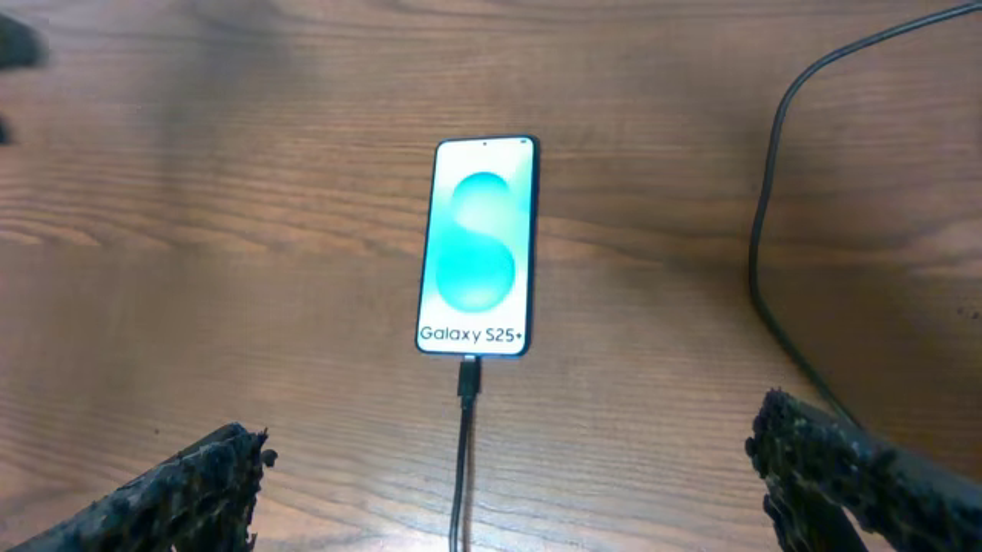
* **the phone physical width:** 74 mm
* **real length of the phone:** 157 mm
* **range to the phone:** 339 mm
